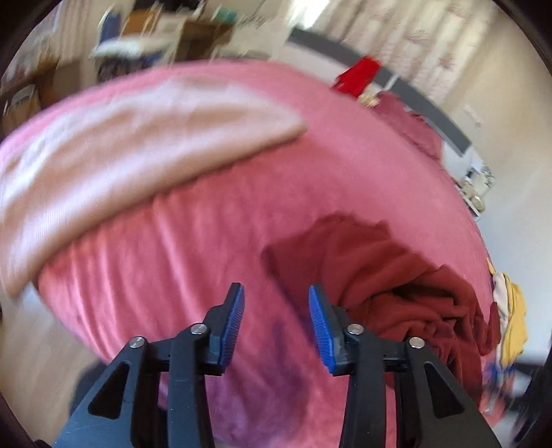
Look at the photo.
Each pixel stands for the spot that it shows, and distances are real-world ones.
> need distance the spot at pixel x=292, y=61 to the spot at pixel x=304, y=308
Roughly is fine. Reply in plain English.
I'd say 1.94 m.
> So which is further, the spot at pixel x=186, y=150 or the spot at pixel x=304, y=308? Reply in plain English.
It would be the spot at pixel x=186, y=150.
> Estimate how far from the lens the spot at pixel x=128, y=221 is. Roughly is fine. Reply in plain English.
0.15 m from the camera.
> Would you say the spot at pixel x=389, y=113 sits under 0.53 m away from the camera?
No.
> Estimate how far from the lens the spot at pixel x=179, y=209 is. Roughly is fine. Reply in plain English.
Maybe 0.18 m.
